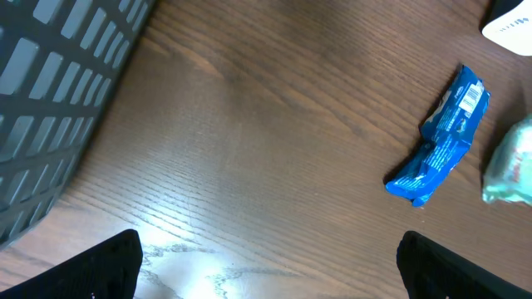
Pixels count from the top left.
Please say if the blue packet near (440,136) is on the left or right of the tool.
right
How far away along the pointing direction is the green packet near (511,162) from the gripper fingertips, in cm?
22.1 centimeters
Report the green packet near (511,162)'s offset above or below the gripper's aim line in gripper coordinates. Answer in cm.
down: 8.7 centimeters
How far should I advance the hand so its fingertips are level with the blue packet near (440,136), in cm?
20.6 centimeters
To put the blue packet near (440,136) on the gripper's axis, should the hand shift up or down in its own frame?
down
